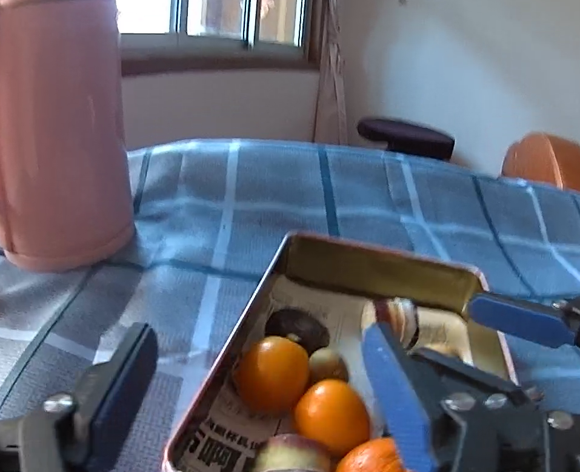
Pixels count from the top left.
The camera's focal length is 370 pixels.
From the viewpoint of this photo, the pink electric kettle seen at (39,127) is 22.0 cm away.
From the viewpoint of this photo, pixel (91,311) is 22.2 cm away.
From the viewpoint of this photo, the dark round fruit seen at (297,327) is 20.6 cm away.
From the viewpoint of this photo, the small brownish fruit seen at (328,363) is 19.3 cm away.
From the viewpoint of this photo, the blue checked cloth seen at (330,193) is 39.1 cm away.
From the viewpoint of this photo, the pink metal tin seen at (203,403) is 14.4 cm away.
